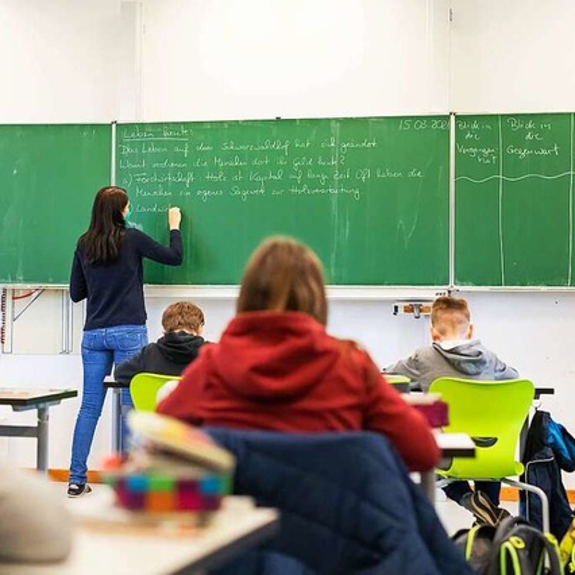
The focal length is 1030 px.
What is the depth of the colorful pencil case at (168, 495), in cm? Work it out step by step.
Endpoints: (113, 492), (227, 492)
True span ≈ 14.2 cm
Span in the image = 227 - 113 = 114 px
Depth = focal length · true span / span in the image = 1030 · 14.2 / 114 = 128.3 cm
